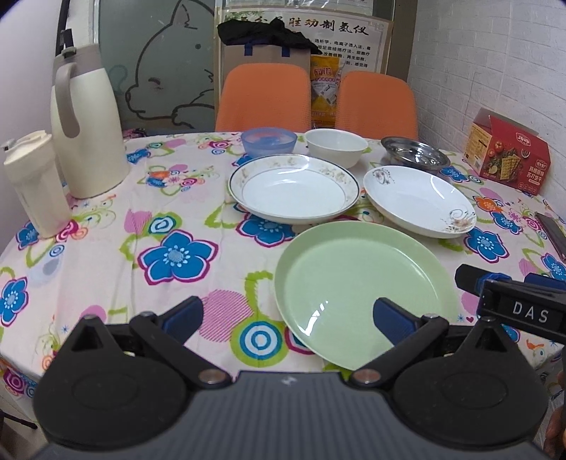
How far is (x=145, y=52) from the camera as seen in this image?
1.101 metres

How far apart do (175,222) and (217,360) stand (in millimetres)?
194

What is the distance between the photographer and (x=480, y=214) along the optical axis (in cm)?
37.8

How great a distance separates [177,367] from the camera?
0.200 ft

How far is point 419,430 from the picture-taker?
0.038m

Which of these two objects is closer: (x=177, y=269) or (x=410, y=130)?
(x=177, y=269)

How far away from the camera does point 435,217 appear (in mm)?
350

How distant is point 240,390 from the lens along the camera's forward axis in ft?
0.176

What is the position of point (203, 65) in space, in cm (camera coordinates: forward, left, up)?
(121.7, 50.7, 96.7)

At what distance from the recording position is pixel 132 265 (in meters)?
0.251

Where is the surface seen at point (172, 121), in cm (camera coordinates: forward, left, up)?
(141.6, 74.5, 71.1)

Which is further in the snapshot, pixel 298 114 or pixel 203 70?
pixel 203 70

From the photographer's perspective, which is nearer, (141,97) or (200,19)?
(200,19)

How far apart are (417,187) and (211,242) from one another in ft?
1.100

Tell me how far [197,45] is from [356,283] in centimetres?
153.6

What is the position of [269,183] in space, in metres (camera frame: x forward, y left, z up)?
(0.385, 0.034, 0.076)

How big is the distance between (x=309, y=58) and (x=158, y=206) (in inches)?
43.75

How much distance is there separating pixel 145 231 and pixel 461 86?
1168mm

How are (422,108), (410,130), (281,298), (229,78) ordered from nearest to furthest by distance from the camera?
(281,298) < (229,78) < (410,130) < (422,108)

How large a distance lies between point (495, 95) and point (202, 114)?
59.13 inches

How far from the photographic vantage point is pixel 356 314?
226 mm

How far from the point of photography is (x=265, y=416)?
46 millimetres

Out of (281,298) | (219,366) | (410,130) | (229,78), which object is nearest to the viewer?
(219,366)
